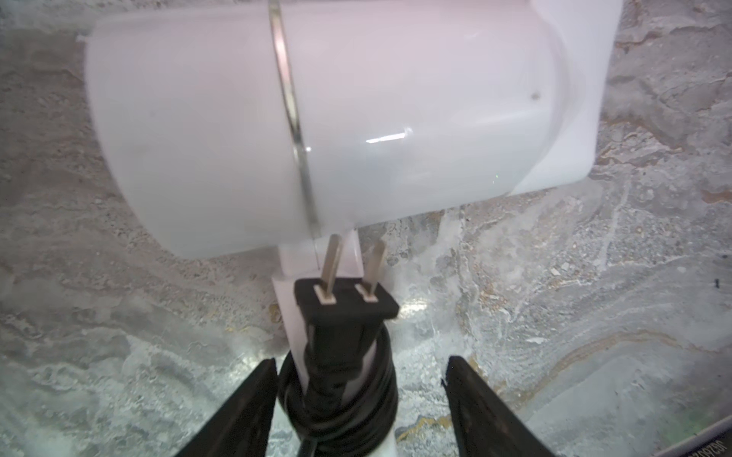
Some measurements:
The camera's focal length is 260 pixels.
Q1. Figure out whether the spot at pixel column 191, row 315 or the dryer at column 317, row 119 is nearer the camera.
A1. the dryer at column 317, row 119

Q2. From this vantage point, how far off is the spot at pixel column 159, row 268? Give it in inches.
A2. approximately 4.6 inches

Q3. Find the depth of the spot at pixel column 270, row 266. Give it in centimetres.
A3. approximately 12.3 centimetres

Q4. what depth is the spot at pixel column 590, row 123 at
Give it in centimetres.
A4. approximately 9.4 centimetres

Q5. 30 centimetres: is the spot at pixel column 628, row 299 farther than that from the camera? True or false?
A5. false

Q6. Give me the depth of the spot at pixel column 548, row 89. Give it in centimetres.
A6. approximately 7.3 centimetres

